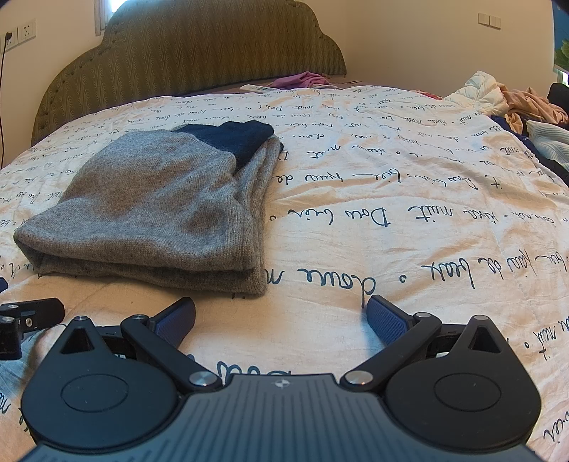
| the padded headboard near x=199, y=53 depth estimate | 0.989 meters |
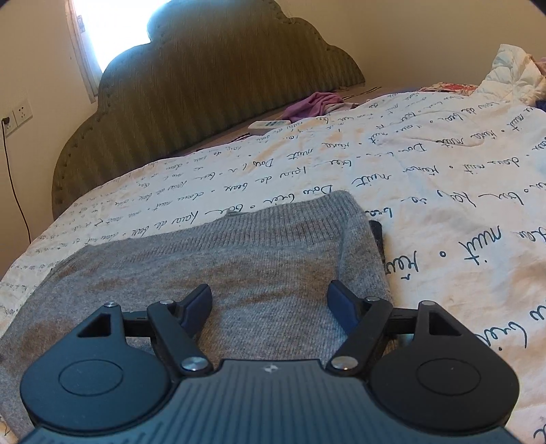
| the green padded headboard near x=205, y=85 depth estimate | 1.016 meters |
